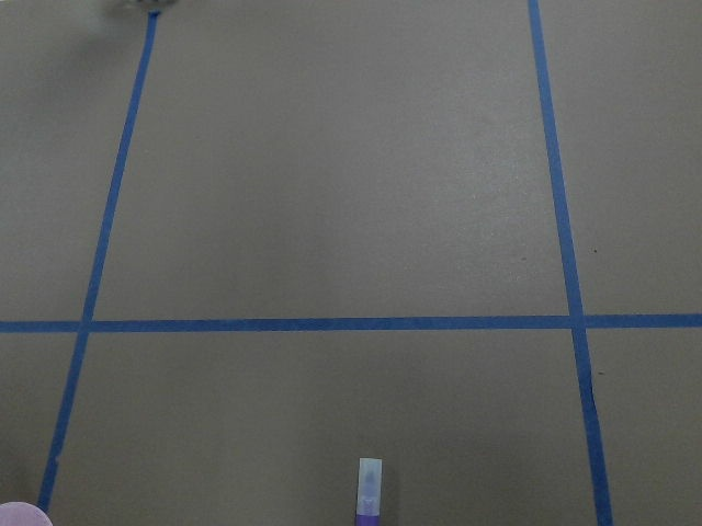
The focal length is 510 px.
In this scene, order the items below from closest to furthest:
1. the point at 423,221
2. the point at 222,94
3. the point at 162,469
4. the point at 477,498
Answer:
the point at 477,498, the point at 162,469, the point at 423,221, the point at 222,94

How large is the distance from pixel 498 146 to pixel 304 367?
25.4 centimetres

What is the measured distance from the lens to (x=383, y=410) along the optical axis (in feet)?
1.228

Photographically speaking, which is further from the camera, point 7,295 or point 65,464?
point 7,295

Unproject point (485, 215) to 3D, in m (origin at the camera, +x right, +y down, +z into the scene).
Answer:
(0.112, -0.038, 0.423)

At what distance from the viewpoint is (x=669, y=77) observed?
45.2 centimetres

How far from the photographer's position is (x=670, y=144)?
427 mm

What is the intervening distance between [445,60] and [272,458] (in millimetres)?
388

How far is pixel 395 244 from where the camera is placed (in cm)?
42.2

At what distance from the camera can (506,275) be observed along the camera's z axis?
401 millimetres

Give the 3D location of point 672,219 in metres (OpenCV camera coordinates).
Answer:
(0.256, -0.033, 0.402)

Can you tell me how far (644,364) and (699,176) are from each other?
0.553 ft

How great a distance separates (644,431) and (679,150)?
0.772 feet

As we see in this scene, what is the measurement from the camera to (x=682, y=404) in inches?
13.81

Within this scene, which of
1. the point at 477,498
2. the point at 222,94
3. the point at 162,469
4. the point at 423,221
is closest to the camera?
the point at 477,498

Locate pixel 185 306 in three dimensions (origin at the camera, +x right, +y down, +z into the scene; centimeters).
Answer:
(-13.9, 3.8, 42.5)

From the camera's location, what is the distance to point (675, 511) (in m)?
0.328

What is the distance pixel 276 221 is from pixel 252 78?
167mm

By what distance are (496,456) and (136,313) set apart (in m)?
0.306

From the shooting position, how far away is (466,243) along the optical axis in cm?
41.5

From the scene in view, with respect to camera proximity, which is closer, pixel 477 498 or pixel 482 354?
pixel 477 498

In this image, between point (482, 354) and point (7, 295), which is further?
point (7, 295)

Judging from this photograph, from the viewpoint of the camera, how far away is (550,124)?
0.448 meters
